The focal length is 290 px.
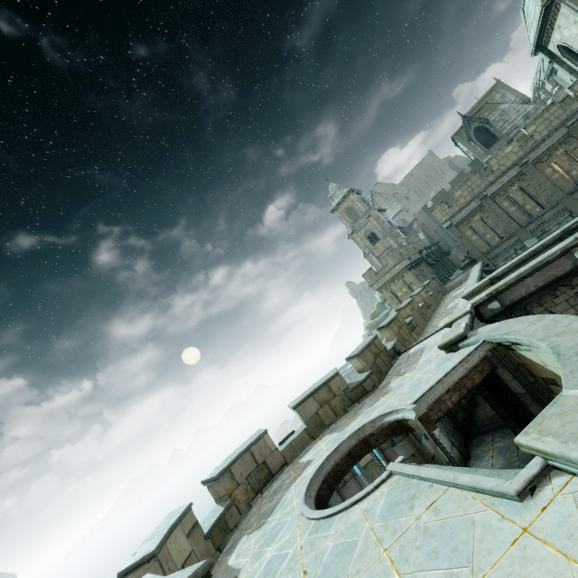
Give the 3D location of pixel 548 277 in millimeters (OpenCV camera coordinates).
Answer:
(9406, -409, 10469)

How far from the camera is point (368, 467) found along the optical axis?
34.7ft

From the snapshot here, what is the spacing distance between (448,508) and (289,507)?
464 centimetres

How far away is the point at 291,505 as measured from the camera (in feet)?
22.9

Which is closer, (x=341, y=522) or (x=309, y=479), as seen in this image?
(x=341, y=522)

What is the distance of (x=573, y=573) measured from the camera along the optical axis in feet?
7.25

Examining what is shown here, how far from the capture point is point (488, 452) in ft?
36.8

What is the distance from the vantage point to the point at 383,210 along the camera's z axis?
178ft

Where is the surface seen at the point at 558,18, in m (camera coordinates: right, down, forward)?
(17.36, -17.42, 18.61)

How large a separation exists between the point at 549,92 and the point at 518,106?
34.5 m

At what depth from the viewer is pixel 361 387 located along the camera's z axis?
36.3 ft

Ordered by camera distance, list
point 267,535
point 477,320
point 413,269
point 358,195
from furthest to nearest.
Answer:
point 358,195, point 413,269, point 477,320, point 267,535

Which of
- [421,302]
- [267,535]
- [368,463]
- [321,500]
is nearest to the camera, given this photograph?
[267,535]

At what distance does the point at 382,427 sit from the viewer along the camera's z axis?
8078 millimetres

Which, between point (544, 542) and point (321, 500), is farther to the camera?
point (321, 500)

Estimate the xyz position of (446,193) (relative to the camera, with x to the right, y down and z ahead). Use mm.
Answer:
(23551, -14238, 43188)

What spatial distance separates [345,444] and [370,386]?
321 centimetres

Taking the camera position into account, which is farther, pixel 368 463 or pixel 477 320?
pixel 477 320

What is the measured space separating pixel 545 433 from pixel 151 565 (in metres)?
6.82

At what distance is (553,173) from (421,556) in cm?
2775

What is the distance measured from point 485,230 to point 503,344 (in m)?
21.2

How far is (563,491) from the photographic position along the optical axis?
2.81 metres

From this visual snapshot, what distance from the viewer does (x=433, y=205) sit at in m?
44.4
